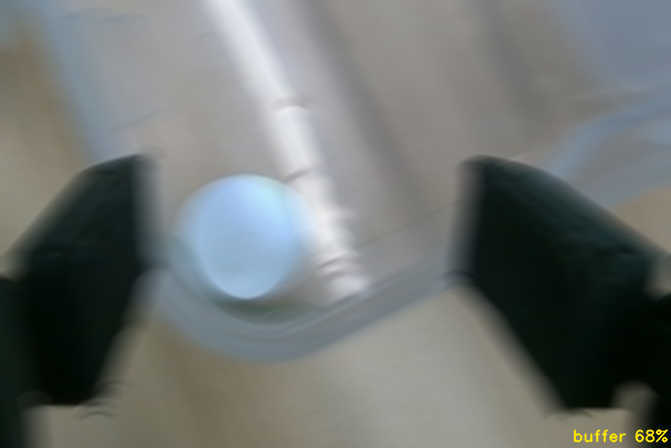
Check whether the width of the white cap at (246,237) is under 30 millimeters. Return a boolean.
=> False
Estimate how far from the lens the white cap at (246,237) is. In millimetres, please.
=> It's 217 millimeters away.
